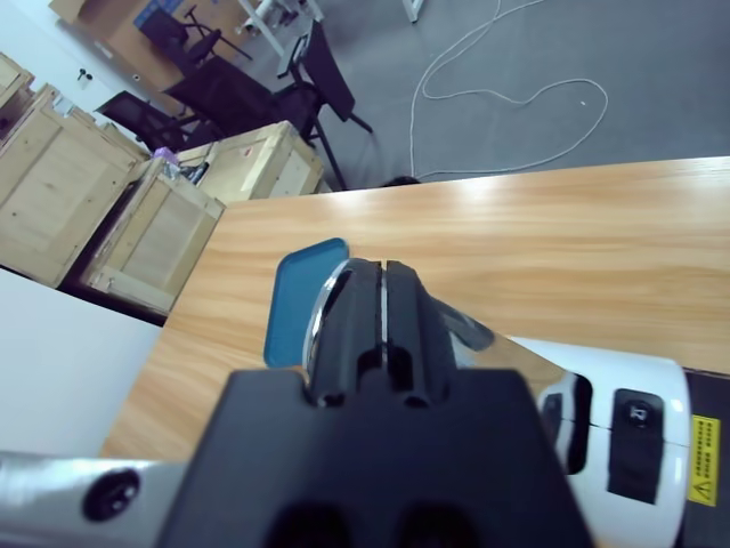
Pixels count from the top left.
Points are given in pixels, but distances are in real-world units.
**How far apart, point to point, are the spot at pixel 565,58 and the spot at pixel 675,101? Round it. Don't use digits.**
Fifty-eight centimetres

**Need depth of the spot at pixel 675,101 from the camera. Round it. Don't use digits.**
One hundred twenty-three centimetres

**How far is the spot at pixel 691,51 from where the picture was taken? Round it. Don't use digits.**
One hundred twenty-nine centimetres

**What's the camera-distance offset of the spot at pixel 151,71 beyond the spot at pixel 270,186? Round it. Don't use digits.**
Two hundred twenty-six centimetres

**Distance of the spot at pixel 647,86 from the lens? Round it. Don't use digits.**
One hundred thirty-two centimetres

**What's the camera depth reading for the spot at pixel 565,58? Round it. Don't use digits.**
One hundred fifty-nine centimetres

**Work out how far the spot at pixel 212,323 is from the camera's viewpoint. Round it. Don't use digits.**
Seventy-three centimetres

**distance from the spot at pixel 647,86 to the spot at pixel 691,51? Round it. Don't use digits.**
Twenty-four centimetres

